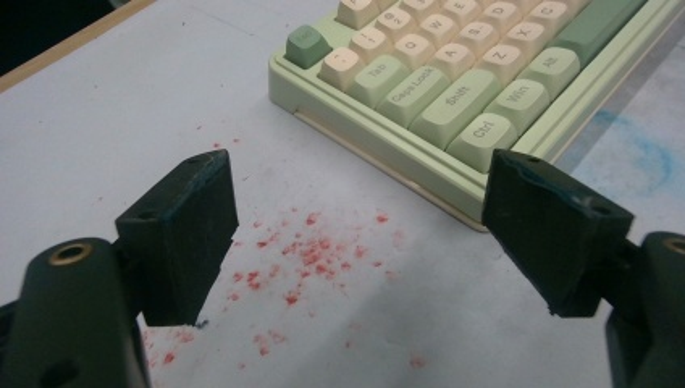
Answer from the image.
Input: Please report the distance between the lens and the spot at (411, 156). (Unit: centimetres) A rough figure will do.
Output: 14 cm.
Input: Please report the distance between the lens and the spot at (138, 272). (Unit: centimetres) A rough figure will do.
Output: 7 cm.
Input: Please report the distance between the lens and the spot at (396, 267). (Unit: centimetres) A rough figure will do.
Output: 14 cm.
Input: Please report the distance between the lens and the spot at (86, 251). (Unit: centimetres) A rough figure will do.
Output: 7 cm.
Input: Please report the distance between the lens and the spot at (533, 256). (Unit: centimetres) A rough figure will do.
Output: 8 cm.
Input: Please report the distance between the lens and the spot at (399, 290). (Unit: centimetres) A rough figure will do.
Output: 13 cm.
